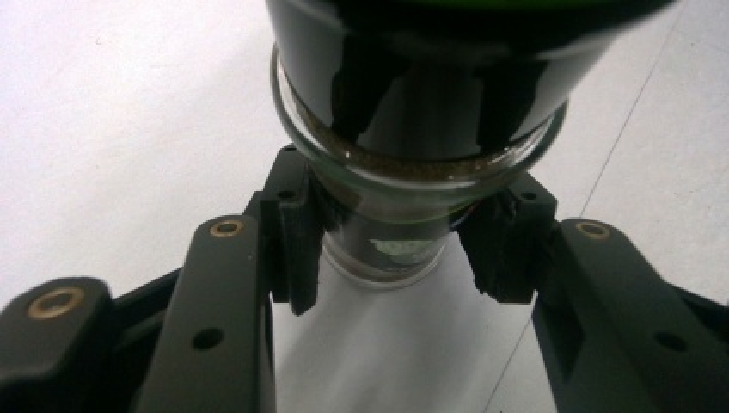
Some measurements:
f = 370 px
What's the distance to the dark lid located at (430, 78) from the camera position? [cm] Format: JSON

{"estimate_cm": 3.0}

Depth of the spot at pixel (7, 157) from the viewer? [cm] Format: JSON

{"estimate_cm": 13.1}

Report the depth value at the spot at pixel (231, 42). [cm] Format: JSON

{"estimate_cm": 15.3}

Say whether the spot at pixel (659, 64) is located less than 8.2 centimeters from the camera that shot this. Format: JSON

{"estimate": false}

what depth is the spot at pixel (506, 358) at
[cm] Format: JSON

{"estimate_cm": 11.2}

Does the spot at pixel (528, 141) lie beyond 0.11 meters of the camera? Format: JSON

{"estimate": false}

